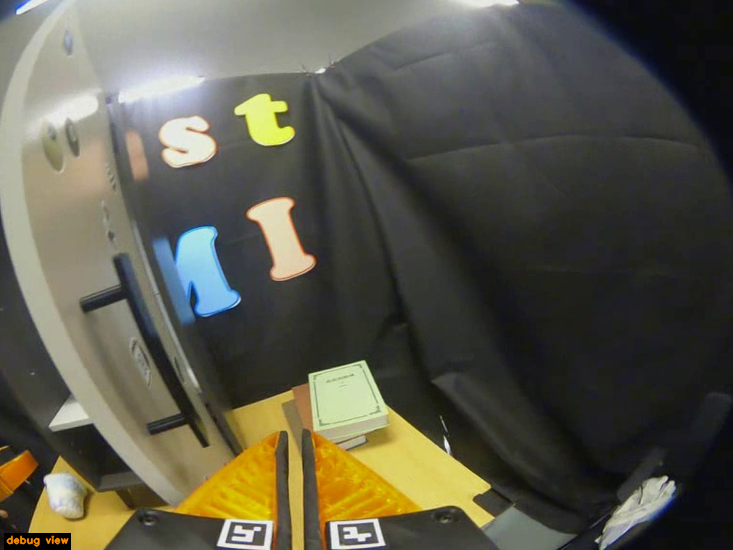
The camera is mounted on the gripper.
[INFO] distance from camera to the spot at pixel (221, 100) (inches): 36
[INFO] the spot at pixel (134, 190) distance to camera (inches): 14
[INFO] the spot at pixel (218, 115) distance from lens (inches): 35
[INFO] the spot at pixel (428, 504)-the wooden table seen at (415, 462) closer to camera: spot at pixel (428, 504)
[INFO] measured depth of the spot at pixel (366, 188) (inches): 41
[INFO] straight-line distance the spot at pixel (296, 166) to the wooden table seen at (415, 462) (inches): 44
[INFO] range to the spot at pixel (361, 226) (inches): 43
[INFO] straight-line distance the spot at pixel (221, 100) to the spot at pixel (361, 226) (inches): 31
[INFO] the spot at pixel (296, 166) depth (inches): 42
